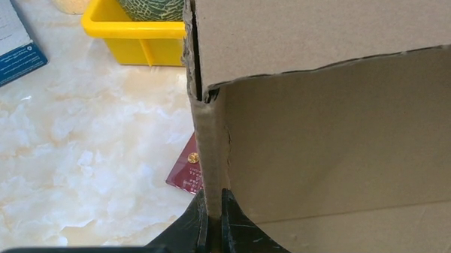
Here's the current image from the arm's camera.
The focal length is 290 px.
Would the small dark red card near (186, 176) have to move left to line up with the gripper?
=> no
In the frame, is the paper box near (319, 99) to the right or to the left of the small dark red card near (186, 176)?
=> right
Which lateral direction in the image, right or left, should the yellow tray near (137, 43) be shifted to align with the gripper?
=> right
